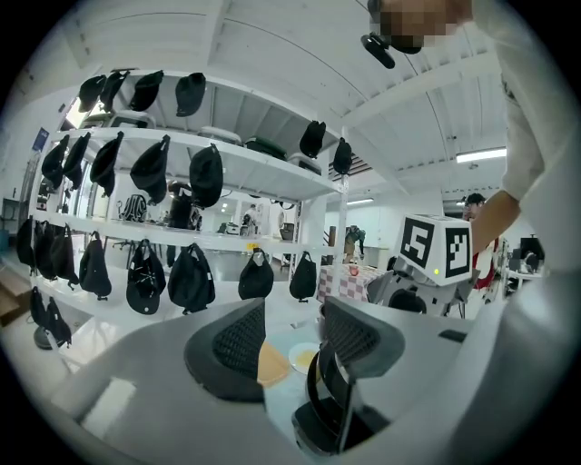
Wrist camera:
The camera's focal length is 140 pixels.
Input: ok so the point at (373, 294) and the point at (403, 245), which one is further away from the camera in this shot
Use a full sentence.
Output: Comparing how far the point at (373, 294) and the point at (403, 245) are from the camera, the farther is the point at (373, 294).
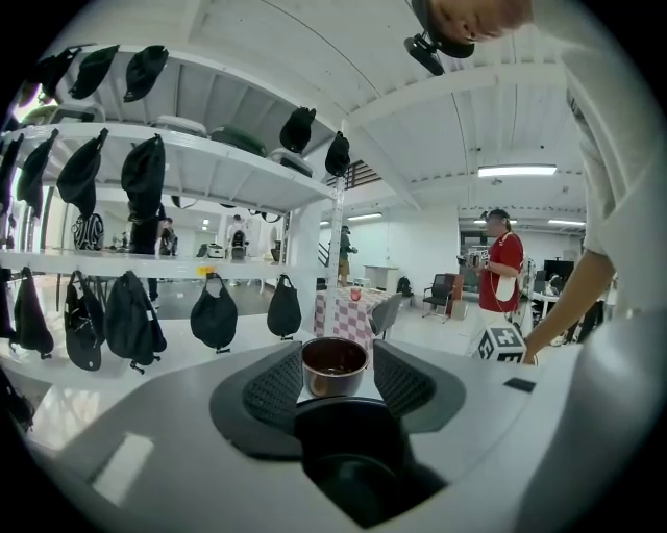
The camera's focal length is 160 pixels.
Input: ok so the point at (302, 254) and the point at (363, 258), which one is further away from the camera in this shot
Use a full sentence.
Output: Comparing how far the point at (302, 254) and the point at (363, 258) are from the camera, the farther is the point at (363, 258).
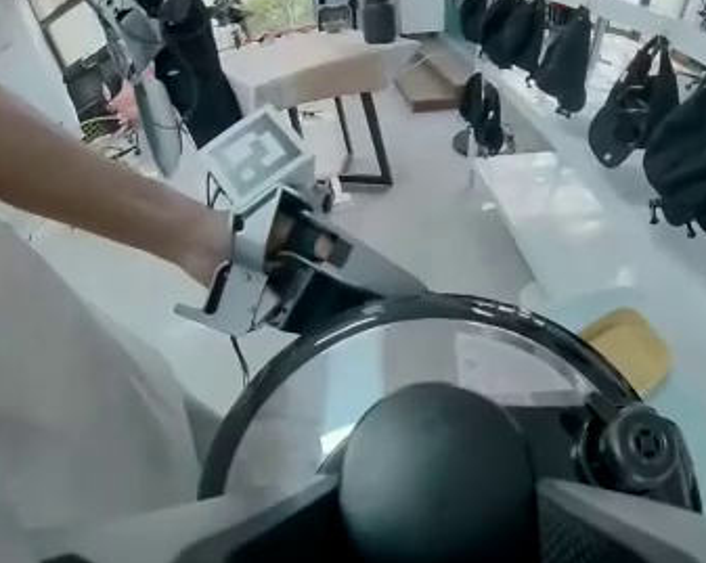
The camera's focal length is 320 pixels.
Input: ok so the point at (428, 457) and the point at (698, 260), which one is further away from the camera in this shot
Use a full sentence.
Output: Comparing how far the point at (428, 457) and the point at (698, 260) are from the camera, the farther is the point at (698, 260).
